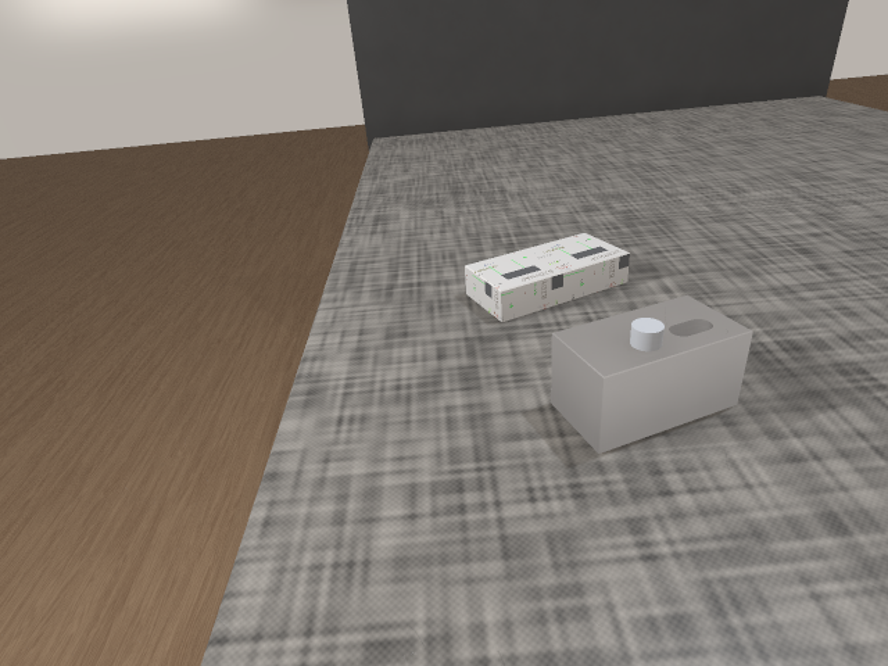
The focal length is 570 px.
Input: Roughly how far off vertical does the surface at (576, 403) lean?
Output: about 0 deg
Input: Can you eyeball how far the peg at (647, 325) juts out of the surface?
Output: about 0.01 m
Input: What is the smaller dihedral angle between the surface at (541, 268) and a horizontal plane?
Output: about 0 deg
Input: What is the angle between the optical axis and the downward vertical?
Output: about 60 deg
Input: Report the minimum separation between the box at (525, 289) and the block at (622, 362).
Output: about 0.09 m
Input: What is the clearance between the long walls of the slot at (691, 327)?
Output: about 0.01 m
